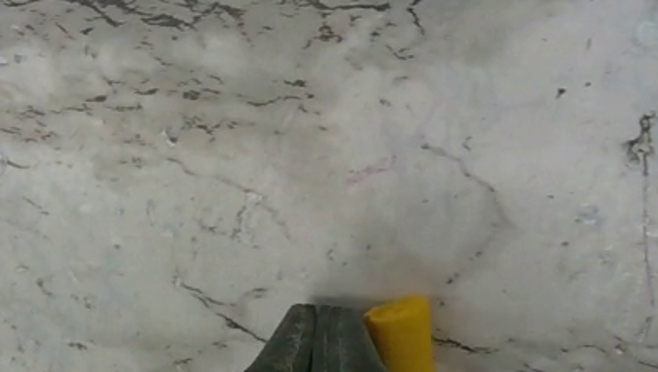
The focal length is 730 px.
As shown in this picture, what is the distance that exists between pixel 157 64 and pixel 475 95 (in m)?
0.061

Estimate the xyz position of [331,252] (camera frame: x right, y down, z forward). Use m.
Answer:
(0.001, 0.014, 0.147)

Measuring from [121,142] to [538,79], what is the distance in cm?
8.3

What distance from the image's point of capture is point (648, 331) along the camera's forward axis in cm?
13.7

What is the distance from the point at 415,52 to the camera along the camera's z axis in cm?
13.2

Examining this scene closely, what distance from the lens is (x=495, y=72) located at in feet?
0.428

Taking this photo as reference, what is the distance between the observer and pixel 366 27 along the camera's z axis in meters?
0.133

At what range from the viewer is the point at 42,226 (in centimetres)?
15.9

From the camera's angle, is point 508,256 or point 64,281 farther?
point 64,281

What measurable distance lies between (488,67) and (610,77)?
2.1 cm

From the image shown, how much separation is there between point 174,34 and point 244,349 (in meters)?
0.067

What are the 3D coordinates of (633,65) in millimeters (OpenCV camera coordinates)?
(53, -21, 125)

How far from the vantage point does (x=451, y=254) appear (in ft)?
0.463

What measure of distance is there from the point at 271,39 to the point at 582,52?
56 millimetres

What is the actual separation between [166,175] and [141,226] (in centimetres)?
1.3

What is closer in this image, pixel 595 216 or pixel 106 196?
pixel 595 216

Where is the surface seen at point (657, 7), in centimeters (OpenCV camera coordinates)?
(5.5, -3.0, 12.2)

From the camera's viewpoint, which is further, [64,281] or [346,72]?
[64,281]

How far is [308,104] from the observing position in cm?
13.9

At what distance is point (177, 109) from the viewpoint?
0.476 ft

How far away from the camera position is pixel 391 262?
0.144 m
